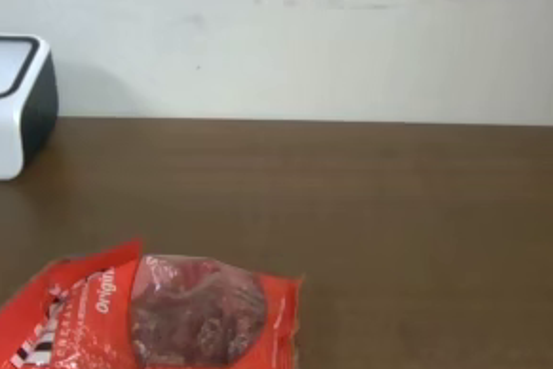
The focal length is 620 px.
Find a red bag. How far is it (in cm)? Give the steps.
Location: (151, 339)
Edge pixels: (5, 304), (294, 364)
Apparent span = sqrt((294 - 5)**2 + (364 - 304)**2) = 295 px
True span ~ 14.3 cm
Depth = focal length * true span / apparent span = 620 * 14.3 / 295 = 30.1 cm
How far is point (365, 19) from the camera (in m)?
0.582
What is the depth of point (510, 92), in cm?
61.7
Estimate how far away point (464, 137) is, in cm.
59.8
